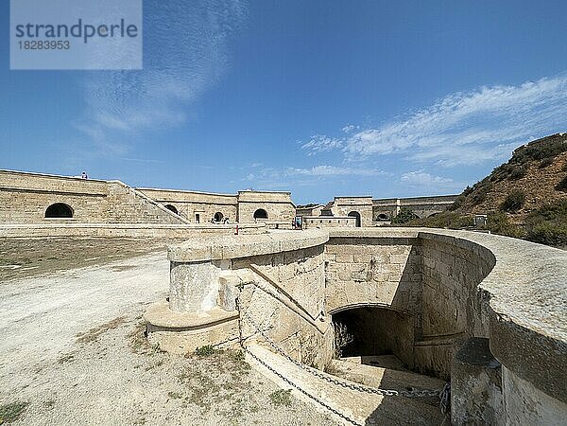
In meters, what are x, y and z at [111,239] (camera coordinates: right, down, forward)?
(-7.12, 1.11, 11.69)

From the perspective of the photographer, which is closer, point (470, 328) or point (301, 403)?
point (301, 403)

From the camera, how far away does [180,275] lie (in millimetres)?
3561

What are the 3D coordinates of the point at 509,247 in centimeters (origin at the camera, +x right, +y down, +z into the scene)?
(267, 41, 334)

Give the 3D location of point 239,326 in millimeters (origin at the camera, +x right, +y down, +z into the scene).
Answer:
(-558, 1434, 3596)

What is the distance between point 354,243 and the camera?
7.47 metres

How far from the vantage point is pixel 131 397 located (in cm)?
247

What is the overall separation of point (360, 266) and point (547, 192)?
47.8ft

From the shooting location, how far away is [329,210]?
1260 inches

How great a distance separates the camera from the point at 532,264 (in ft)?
7.37

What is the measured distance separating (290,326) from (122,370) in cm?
274

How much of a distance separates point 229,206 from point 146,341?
82.0 ft

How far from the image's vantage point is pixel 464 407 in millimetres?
1844

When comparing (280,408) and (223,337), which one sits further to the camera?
(223,337)

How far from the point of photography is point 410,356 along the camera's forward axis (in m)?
7.14

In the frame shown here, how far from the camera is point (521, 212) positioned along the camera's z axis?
14805 millimetres

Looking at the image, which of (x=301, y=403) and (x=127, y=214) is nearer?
(x=301, y=403)

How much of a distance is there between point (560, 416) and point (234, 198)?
91.9 feet

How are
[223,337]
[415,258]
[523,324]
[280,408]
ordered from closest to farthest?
[523,324]
[280,408]
[223,337]
[415,258]

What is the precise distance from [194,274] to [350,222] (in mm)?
21637

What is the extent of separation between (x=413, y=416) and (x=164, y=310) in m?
2.94

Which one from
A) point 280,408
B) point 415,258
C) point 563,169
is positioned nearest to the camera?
point 280,408

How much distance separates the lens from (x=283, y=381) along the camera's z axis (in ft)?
9.17
